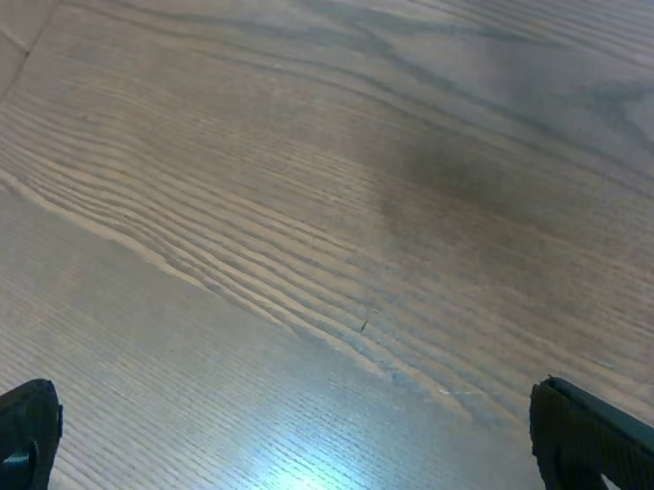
The point at x=356, y=174 is less than 30 inches from camera, true?

yes

Length of the straight line joining the point at x=312, y=45 and the point at x=484, y=376? (in inches)

12 inches

Checking: how far is the point at x=376, y=388 from the point at x=215, y=200? (in inches)

8 inches

What's the length of the vector from the point at x=78, y=283 to the point at x=536, y=100? (in inches)

16 inches

Which of the two, the point at x=78, y=283 or the point at x=484, y=376, is further from the camera?

the point at x=78, y=283

